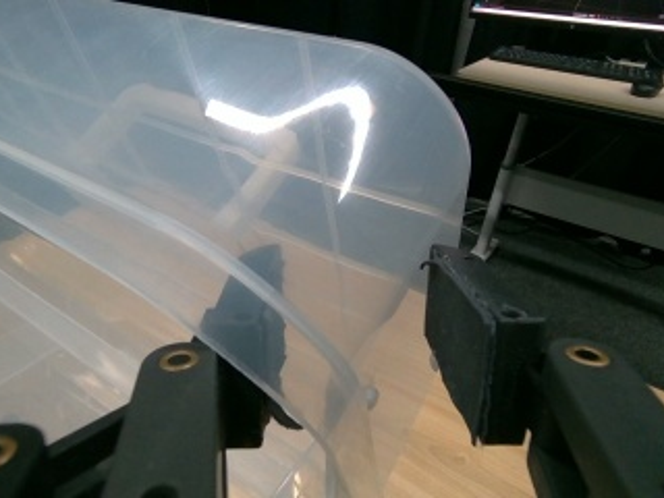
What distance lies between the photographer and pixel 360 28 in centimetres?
193.2

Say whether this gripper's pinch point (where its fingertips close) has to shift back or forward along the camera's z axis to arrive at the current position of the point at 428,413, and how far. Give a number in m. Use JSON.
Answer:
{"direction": "forward", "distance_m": 0.273}

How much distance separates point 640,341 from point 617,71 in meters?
0.837

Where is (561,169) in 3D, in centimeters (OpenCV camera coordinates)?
(89.1, -31.2, 178.4)

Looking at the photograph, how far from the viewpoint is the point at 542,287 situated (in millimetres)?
1652

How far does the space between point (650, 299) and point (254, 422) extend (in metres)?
1.948

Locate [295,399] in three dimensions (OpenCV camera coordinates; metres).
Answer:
(-0.006, 0.024, 0.072)

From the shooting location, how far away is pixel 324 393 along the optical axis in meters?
0.077

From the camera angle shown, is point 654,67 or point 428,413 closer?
point 428,413

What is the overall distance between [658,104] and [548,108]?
238mm

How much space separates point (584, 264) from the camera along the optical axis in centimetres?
180.3

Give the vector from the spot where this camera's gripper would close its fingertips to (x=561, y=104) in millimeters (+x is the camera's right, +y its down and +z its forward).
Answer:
(474, -311, 844)

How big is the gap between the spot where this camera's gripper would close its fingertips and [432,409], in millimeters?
316

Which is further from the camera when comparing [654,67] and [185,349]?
[654,67]

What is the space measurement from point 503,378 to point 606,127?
104.9cm

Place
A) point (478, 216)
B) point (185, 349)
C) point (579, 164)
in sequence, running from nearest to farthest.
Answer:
point (185, 349), point (579, 164), point (478, 216)

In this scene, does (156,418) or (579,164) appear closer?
(156,418)

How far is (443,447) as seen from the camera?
14.17 inches

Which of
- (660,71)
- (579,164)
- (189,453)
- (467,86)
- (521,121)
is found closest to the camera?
(189,453)

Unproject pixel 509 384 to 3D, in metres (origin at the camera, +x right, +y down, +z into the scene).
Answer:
(0.029, 0.022, 0.075)

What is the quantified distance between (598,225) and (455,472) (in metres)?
1.474

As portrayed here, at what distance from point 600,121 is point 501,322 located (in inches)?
41.31

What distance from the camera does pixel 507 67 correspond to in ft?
3.903

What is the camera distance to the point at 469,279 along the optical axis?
0.088 meters

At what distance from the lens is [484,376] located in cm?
7.5

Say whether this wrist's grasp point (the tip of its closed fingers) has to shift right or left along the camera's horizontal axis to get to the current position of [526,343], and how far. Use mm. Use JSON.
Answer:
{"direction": "right", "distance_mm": 26}

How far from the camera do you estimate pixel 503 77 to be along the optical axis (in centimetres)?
107.8
